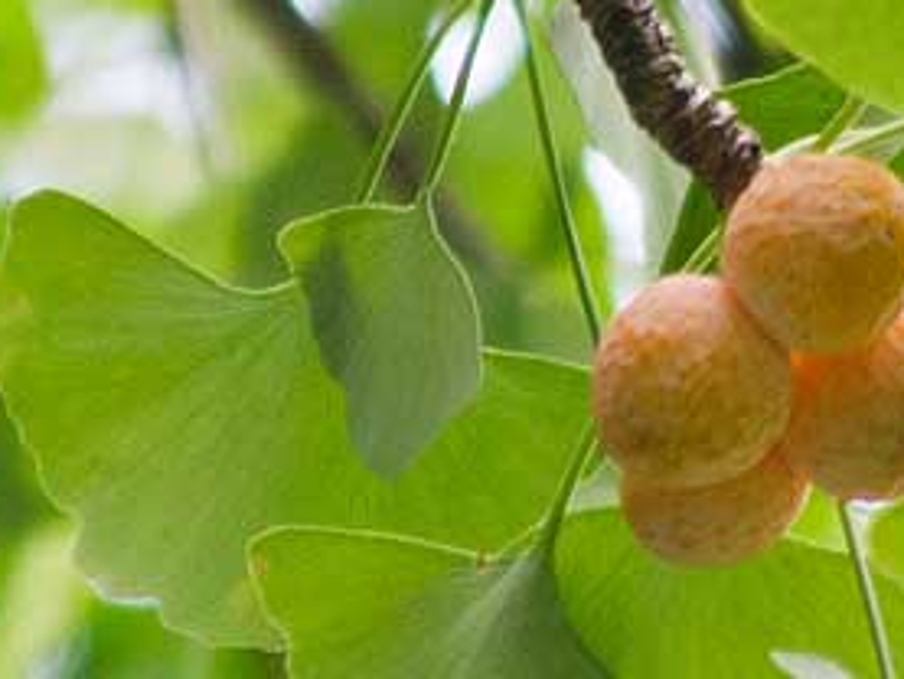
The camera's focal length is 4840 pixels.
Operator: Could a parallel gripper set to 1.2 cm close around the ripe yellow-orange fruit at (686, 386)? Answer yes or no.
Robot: no
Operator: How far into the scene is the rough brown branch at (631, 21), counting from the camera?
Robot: 57.6 cm
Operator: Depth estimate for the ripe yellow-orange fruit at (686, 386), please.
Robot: 53.9 cm
